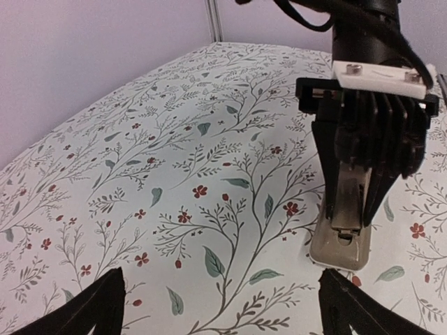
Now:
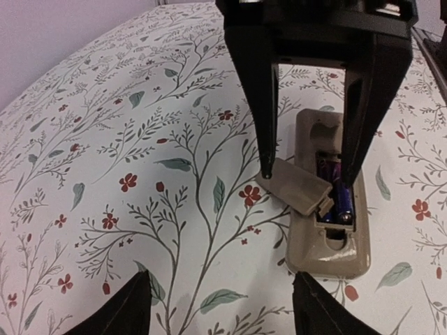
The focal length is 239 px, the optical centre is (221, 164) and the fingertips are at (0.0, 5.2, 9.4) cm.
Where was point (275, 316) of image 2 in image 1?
[301, 290]
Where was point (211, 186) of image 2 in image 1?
[263, 200]
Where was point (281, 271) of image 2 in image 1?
[308, 260]
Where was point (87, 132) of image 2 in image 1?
[162, 149]
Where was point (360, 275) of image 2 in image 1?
[361, 269]
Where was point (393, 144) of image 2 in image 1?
[402, 181]
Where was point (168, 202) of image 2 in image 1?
[231, 208]
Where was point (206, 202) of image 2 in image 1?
[259, 211]
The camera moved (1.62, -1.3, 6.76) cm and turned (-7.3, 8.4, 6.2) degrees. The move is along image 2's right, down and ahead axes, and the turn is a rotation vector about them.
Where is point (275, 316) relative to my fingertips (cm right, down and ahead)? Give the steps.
Match in image 1: (301, 290)
Lens distortion: noticeable, but triangulation still works here
Without the rotation = (301, 290) rotated by (7.3, -8.4, -6.2) degrees = (271, 243)
Disparity in y = 243 - 316 = -73 px
Pixels from centre = 243 - 164 = 79 px
Depth = (focal length * move down - pixels from centre * move ahead) / disparity = (239 * (-1.3) - 79 * 6.76) / (-73) = (-310.7 - 534.04) / (-73) = -844.74 / (-73) = 11.6 cm
Right of the camera: about 3.1 cm
Down from the camera: about 8.8 cm
From the fingertips = (right, down, depth) - fingertips = (3.1, 8.8, 11.6) - (0.0, 5.2, 9.4) = (3.1, 3.6, 2.2) cm
Between the fingers? no
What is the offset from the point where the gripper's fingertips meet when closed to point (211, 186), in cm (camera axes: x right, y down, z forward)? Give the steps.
Match in image 1: (263, 200)
Lens distortion: small
Without the rotation = (263, 200) rotated by (7.3, -8.4, -6.2) degrees = (229, 166)
Disparity in y = 166 - 186 = -20 px
Pixels from centre = 166 - 164 = 2 px
Depth = (focal length * move down - pixels from centre * move ahead) / disparity = (239 * (-1.3) - 2 * 6.76) / (-20) = (-310.7 - 13.52) / (-20) = -324.22 / (-20) = 16.2 cm
Right of the camera = (x - centre x) * depth / focal length = (211 - 221) * 16.2 / 239 = -0.7 cm
Down from the camera = (y - centre y) * depth / focal length = (186 - 164) * 16.2 / 239 = 1.5 cm
From the fingertips = (right, down, depth) - fingertips = (-0.7, 1.5, 16.2) - (0.0, 5.2, 9.4) = (-0.7, -3.7, 6.8) cm
Between the fingers? no
